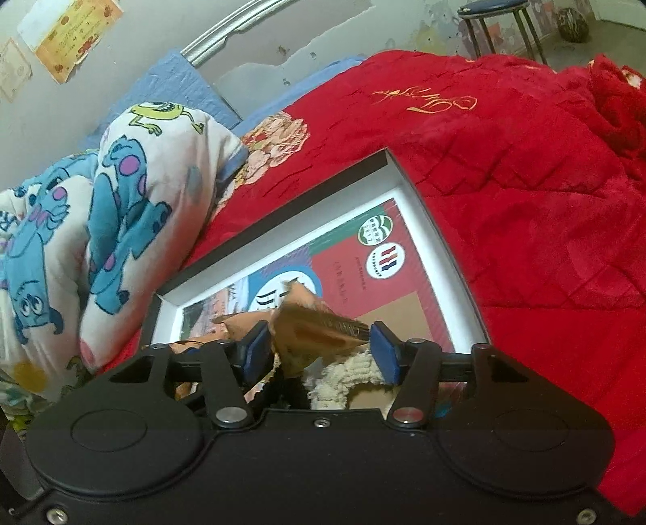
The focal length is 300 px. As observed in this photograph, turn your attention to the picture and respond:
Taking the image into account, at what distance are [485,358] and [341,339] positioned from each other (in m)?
0.077

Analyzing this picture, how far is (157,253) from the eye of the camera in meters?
0.384

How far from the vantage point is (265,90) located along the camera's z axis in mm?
998

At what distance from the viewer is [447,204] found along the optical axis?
0.214 m

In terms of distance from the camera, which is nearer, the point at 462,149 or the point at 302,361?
the point at 302,361

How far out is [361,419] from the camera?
0.188ft

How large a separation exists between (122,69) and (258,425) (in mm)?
1256

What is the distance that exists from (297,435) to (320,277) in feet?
0.621

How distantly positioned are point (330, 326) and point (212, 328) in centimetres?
18.5

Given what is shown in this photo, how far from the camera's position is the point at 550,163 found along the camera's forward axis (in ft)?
0.526

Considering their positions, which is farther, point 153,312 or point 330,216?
point 153,312

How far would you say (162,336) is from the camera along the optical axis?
0.317 meters

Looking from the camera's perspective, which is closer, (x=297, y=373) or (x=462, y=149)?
(x=297, y=373)

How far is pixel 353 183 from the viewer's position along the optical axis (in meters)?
0.257

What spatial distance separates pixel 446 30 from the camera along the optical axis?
98.9 centimetres

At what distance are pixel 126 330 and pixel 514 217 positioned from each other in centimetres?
50.5

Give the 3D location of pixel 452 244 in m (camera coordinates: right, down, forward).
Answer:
(0.089, -0.006, 0.192)

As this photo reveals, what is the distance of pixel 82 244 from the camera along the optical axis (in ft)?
1.226

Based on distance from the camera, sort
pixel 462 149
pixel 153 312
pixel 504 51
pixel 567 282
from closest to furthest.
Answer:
1. pixel 567 282
2. pixel 462 149
3. pixel 153 312
4. pixel 504 51

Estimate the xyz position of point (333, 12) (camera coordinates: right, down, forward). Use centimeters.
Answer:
(4.5, -92.3, 87.9)

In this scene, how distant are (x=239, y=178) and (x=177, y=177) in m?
0.136

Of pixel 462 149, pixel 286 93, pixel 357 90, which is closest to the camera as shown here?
pixel 462 149

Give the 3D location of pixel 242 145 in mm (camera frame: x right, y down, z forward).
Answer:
(-161, -222, 572)
